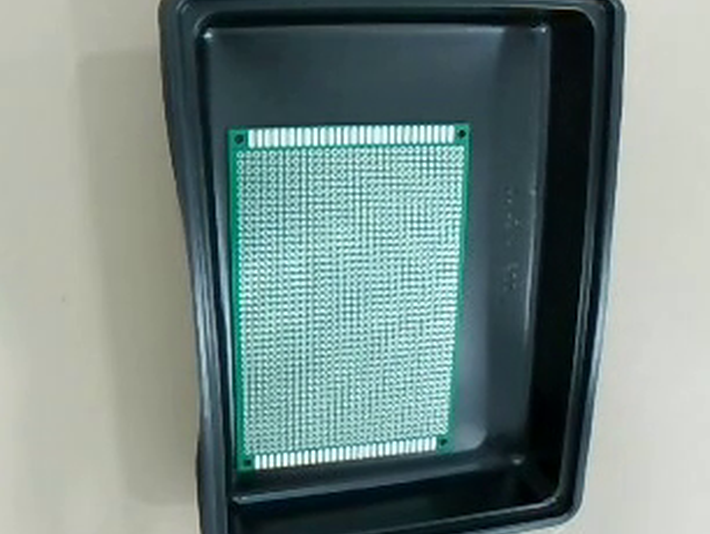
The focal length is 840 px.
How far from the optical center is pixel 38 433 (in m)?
0.27

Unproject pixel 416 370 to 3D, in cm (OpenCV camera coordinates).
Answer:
(2.2, 3.6, 29.4)

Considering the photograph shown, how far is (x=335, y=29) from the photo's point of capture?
0.25 metres

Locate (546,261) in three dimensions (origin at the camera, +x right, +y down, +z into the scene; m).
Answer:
(0.066, -0.002, 0.285)

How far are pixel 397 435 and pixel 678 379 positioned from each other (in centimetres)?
12.7

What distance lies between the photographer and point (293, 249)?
26.8cm

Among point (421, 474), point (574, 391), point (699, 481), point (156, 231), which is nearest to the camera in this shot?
point (156, 231)

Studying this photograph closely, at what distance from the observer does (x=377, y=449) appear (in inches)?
11.77

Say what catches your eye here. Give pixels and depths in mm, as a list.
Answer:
- tray [562, 254]: 277 mm

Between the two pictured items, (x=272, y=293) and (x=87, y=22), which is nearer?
(x=87, y=22)

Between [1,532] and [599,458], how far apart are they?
0.783 feet

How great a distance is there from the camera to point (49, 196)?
0.808 ft

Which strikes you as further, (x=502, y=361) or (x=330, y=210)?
(x=502, y=361)

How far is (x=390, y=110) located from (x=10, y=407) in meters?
0.16

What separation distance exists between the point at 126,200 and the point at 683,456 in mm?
259

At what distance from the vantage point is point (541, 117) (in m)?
0.27

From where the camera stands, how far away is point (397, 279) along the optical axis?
0.28m

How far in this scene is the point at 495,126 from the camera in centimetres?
27.3
